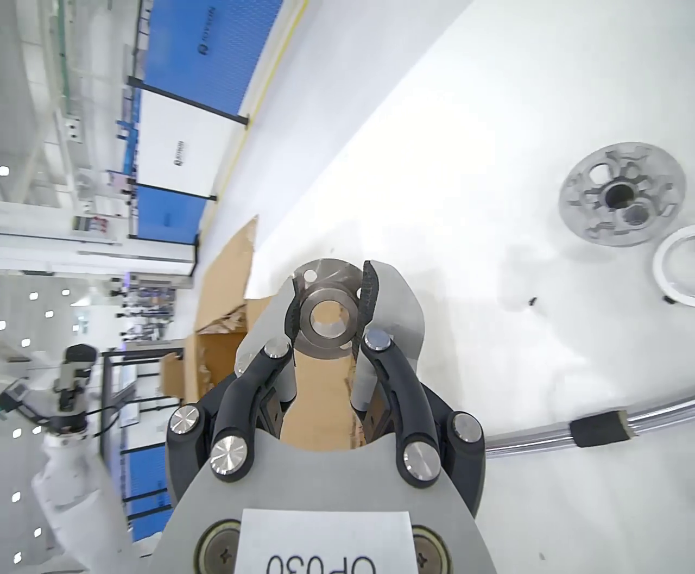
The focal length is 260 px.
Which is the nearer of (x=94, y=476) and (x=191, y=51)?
(x=94, y=476)

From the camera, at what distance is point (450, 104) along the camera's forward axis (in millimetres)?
284

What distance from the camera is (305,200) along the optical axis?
54.2 cm

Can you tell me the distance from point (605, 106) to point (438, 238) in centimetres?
17.1

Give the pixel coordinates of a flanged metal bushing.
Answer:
(326, 326)

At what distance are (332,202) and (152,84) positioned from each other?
2.968 m

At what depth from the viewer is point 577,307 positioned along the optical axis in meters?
0.186

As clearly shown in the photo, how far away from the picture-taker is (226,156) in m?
3.203

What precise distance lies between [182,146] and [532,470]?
12.172 ft

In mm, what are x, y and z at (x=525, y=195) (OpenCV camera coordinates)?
(166, -71, 220)

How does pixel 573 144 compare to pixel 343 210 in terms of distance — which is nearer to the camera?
pixel 573 144

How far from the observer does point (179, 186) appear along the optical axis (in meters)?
3.390

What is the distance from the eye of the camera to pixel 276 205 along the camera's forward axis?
7.502 feet

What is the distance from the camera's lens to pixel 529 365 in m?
0.211

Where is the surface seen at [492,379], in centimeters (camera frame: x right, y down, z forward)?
(14.4, 9.6, 23.3)

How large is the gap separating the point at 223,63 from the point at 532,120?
298.9 cm

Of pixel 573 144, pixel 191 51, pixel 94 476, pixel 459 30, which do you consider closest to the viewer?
pixel 573 144

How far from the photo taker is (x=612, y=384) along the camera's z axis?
0.166 m
